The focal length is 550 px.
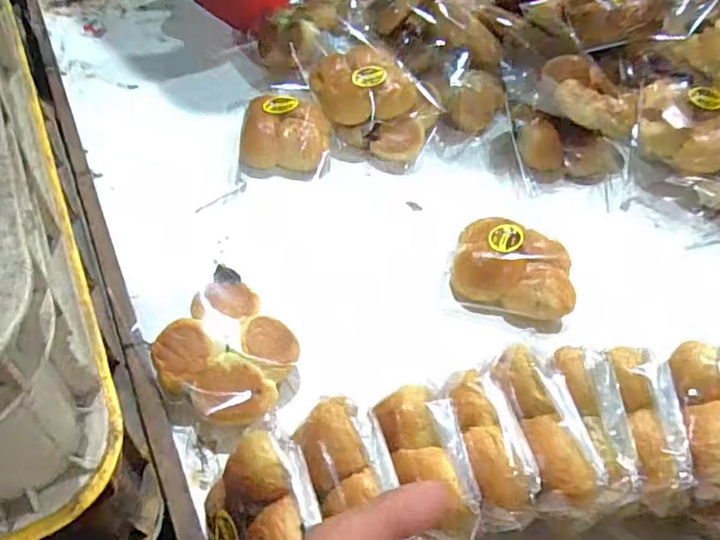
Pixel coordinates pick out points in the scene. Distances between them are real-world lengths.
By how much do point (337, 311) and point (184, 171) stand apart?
0.829ft

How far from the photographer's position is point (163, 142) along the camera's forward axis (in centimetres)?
64.6

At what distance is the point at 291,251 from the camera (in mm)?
555

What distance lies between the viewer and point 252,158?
0.614 metres

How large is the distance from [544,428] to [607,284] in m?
0.290

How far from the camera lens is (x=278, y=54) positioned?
2.416 feet

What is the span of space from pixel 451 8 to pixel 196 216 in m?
0.439

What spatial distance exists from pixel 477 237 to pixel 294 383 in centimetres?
22.5

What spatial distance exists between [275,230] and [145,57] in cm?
38.3

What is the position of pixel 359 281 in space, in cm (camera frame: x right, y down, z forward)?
(-0.1, 1.1, 54.8)

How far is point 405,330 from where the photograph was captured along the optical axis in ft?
1.706

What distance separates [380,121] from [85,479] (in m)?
0.468

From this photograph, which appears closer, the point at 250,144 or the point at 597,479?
the point at 597,479

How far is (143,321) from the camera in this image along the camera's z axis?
1.556 feet

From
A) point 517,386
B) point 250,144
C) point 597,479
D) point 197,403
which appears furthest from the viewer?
point 250,144

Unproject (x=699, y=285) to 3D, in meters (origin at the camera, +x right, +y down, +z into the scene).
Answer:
(0.351, 0.016, 0.590)

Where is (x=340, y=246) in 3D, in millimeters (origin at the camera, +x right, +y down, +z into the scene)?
(-21, -25, 571)

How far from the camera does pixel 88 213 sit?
0.552 meters

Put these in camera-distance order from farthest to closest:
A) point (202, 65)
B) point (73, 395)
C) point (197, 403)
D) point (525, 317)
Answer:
1. point (202, 65)
2. point (525, 317)
3. point (197, 403)
4. point (73, 395)

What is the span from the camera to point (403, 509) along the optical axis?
185mm

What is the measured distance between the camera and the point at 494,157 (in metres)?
0.665

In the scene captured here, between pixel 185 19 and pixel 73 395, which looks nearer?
pixel 73 395
